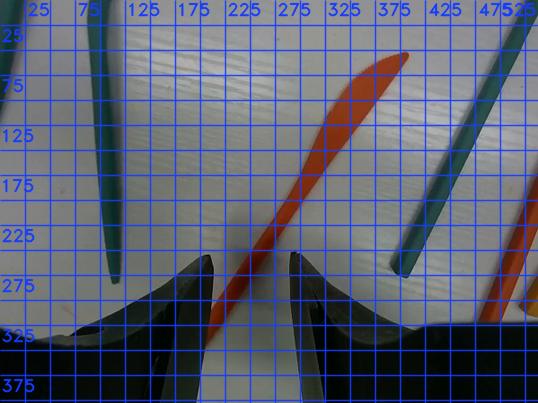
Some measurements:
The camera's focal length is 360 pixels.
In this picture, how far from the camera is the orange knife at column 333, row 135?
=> 6.1 inches.
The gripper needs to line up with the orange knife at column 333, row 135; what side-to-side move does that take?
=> 1.4 inches right.
